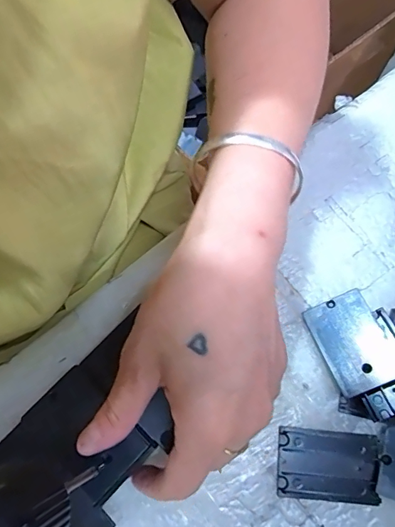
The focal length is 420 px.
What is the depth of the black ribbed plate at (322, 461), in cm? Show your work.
Edge pixels: (276, 462), (379, 472)
Real span ~ 5.7 cm
Apparent span = sqrt((379 - 276)**2 + (472 - 462)**2) = 103 px
Distance = focal length * real span / apparent span = 420 * 5.7 / 103 = 23.2 cm
